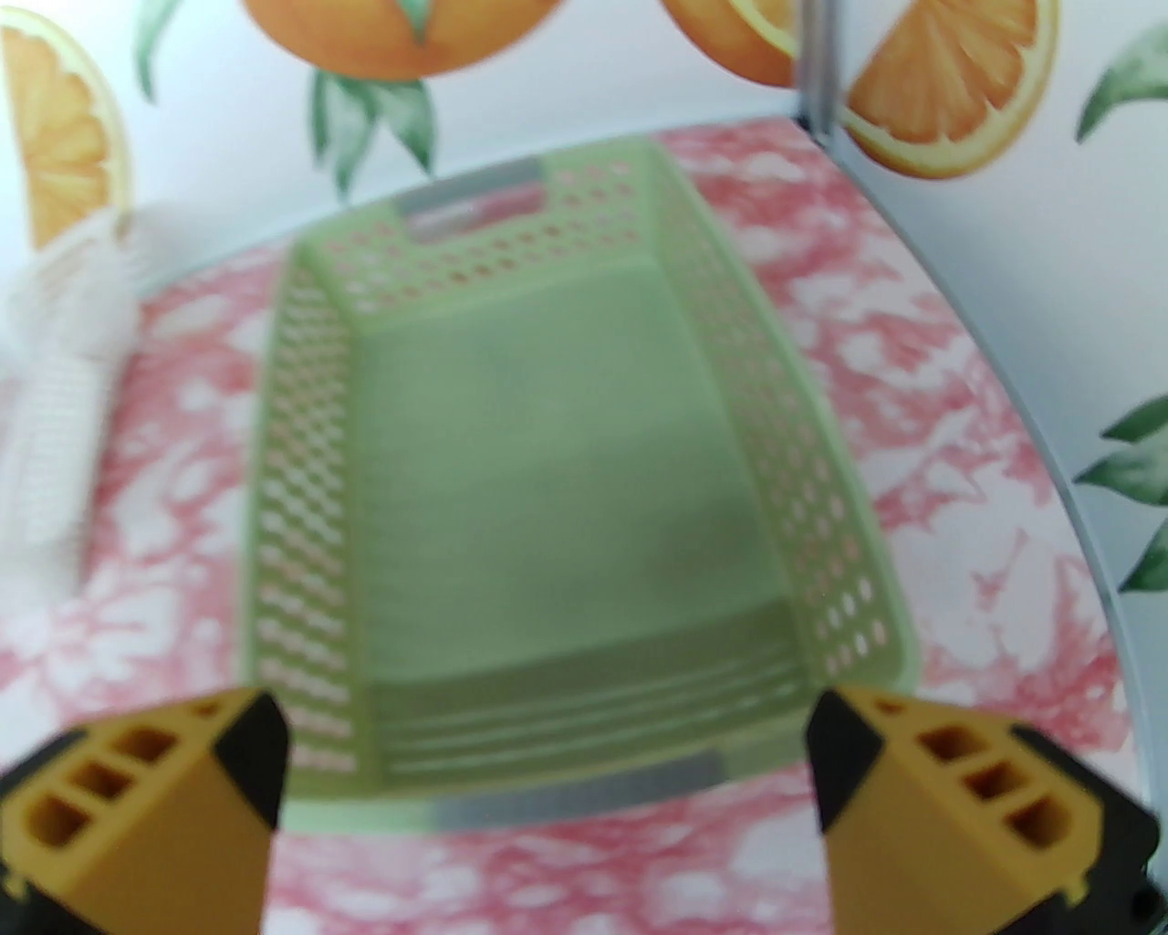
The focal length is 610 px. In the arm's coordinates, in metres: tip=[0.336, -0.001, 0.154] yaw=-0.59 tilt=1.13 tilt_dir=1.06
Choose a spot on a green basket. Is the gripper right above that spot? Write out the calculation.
Green basket: at (566, 553)
Spot straight below the gripper: (602, 775)
Gap right in the picture ~ -0.018 m
Gap up in the picture ~ 0.105 m
Picture right, in the arm's axes = (cos(yaw), sin(yaw)) = (cos(-0.59), sin(-0.59)) = (0.831, -0.556)
Picture up, in the arm's axes = (-sin(yaw), cos(yaw)) = (0.556, 0.831)
Move = gap right * picture right + gap up * picture up = -0.018 * (0.831, -0.556) + 0.105 * (0.556, 0.831) = (0.043, 0.097) m
Goal = tip + move = (0.336, -0.001) + (0.043, 0.097) = (0.379, 0.096) m
Length of the move = sqrt(0.043**2 + 0.097**2) = 0.106 m
Lined up (within 0.02 m)? 0.106 >= 0.02, so no
